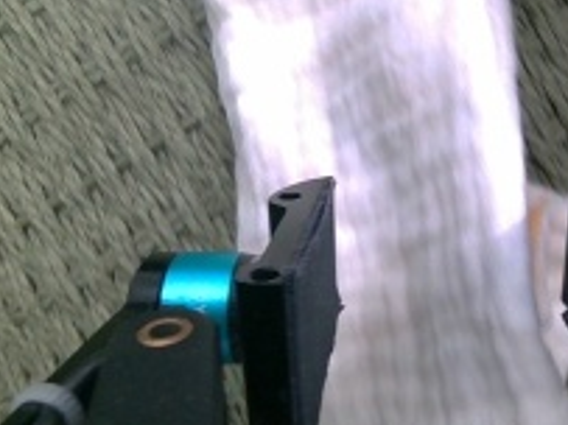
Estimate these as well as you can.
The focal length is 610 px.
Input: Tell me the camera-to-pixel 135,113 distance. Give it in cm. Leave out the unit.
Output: 16.7
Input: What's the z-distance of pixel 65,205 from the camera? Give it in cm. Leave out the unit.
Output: 17.4
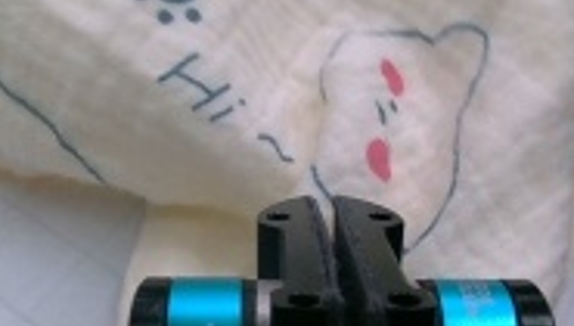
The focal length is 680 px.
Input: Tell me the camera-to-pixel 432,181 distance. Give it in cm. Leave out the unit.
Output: 14.4
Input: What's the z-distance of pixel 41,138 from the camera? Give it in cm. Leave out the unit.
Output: 15.3
